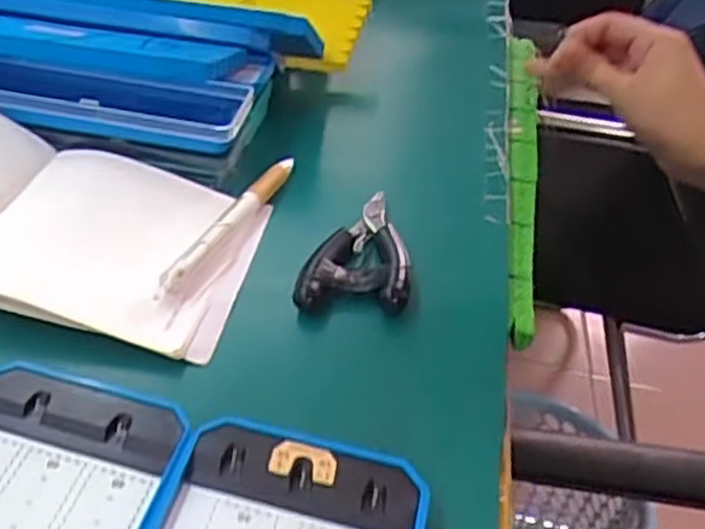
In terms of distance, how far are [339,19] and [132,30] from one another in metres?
0.16

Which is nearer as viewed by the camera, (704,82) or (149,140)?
(149,140)

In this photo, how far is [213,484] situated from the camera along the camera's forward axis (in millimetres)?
285

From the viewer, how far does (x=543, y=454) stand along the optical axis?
0.48 metres

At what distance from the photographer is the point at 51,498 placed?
10.77 inches

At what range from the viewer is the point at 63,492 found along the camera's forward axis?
276 millimetres

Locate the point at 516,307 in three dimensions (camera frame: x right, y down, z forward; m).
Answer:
(0.075, 0.020, 0.379)

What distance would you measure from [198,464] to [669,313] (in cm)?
79.9

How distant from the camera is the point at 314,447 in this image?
296mm

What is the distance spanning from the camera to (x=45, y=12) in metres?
0.49

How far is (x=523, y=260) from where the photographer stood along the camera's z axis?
0.41m

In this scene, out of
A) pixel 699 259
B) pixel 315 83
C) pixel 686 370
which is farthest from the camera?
pixel 686 370

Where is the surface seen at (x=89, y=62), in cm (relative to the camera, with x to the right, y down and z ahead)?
(-14.9, -11.5, 43.0)

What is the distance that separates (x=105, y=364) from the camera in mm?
339

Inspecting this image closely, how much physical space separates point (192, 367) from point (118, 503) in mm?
75

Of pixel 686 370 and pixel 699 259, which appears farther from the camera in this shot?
pixel 686 370

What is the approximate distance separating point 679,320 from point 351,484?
0.78 metres

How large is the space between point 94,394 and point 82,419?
0.45 inches

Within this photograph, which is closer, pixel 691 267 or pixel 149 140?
pixel 149 140

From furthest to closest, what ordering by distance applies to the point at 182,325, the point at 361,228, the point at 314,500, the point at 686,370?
1. the point at 686,370
2. the point at 361,228
3. the point at 182,325
4. the point at 314,500

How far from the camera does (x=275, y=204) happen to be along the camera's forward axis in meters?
0.44

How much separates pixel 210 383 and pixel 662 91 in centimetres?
32.8

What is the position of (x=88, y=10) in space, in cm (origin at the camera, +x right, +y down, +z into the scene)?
(-17.2, -16.5, 48.9)
